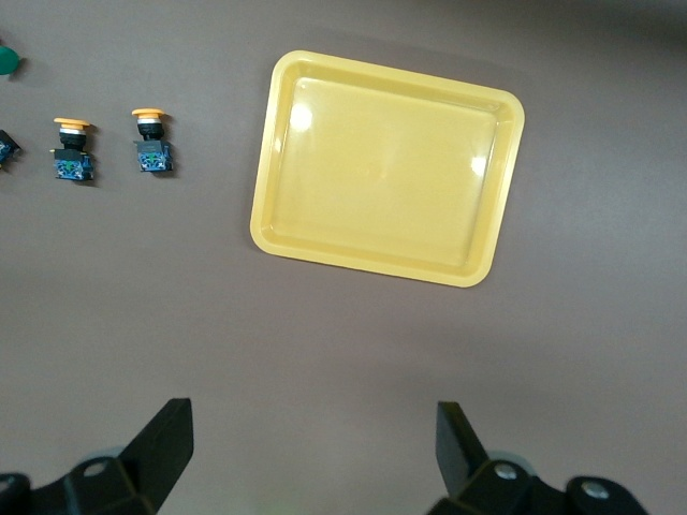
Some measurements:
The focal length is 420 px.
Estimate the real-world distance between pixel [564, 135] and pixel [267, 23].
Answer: approximately 42.8 cm
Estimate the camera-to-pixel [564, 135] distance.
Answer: approximately 57.0 cm
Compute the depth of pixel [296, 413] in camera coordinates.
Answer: approximately 62.5 cm
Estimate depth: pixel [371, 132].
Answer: approximately 56.5 cm
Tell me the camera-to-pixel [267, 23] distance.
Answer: approximately 54.1 cm
